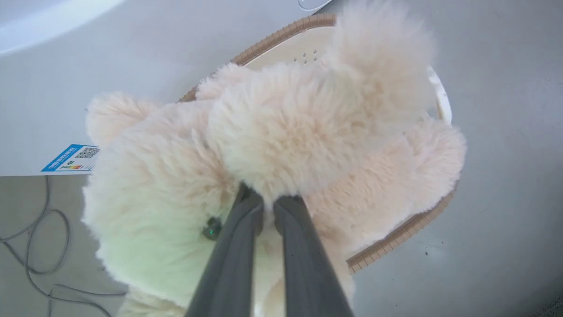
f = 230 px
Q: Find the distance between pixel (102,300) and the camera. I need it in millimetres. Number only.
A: 427
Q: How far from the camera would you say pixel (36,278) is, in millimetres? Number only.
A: 452
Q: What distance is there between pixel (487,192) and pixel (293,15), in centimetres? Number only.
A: 38.8
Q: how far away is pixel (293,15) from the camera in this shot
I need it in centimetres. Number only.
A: 32.9
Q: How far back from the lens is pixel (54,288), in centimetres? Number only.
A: 44.3
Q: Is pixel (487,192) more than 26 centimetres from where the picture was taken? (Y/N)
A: Y.
